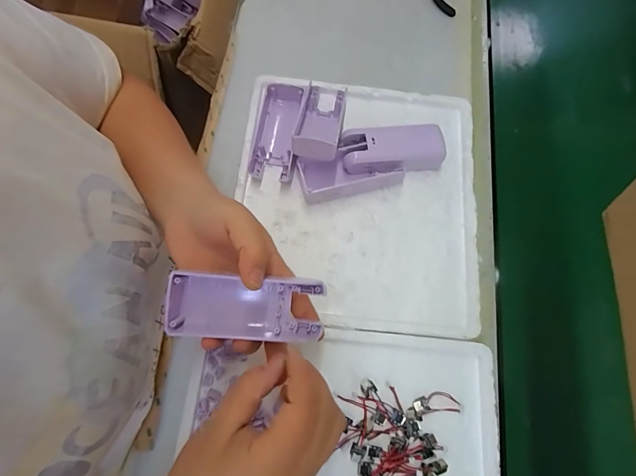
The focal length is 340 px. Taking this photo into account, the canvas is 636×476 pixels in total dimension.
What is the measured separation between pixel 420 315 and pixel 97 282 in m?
0.268

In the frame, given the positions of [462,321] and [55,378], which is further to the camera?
[462,321]

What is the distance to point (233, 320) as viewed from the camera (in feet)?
0.839

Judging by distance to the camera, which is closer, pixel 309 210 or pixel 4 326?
pixel 4 326

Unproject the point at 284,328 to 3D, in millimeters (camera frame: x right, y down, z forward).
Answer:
(-25, 68, 258)

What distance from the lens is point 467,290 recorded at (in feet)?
1.110

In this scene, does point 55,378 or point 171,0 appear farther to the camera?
point 171,0

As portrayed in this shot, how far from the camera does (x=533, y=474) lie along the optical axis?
32.6cm

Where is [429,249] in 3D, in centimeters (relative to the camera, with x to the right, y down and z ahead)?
(11.5, 1.2, 35.3)

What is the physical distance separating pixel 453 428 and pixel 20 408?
314 mm

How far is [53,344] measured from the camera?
19.6cm

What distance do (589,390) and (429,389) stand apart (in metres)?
0.173

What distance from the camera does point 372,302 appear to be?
0.333 m

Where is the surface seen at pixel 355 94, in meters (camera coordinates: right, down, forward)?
(0.044, -0.169, 0.402)

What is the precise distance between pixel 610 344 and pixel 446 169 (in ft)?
0.812

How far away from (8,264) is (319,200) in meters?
0.251

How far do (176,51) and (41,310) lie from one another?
0.385m

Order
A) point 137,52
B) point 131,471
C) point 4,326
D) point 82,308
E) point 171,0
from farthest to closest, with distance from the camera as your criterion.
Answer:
point 171,0 > point 137,52 > point 131,471 > point 82,308 > point 4,326

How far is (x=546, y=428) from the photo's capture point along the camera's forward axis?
1.099 feet

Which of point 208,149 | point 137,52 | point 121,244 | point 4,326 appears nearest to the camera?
point 4,326

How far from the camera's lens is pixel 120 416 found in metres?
0.231

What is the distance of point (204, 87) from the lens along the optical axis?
489mm

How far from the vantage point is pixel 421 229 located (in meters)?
0.360
